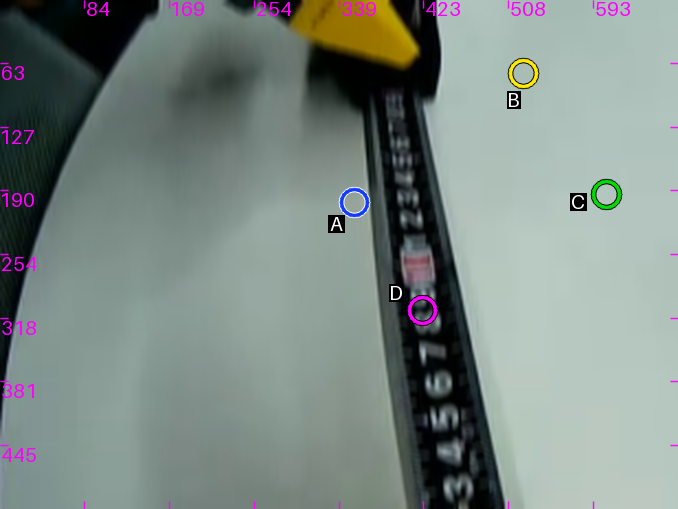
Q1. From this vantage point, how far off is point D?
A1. 13.2 centimetres

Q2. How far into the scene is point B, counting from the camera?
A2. 20.9 centimetres

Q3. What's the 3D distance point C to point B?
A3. 8.4 centimetres

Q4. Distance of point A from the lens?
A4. 18.5 centimetres

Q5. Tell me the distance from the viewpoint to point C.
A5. 16.1 centimetres

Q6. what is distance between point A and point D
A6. 6.7 centimetres

